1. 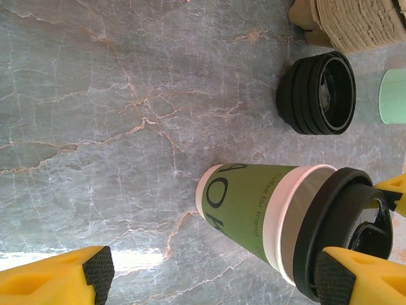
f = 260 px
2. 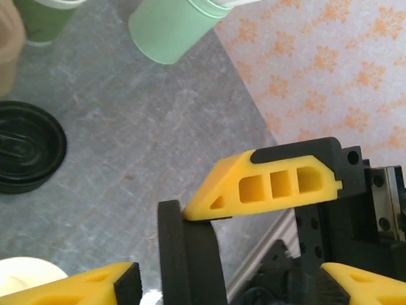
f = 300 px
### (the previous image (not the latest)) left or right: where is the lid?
right

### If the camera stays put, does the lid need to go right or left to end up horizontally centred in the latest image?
right

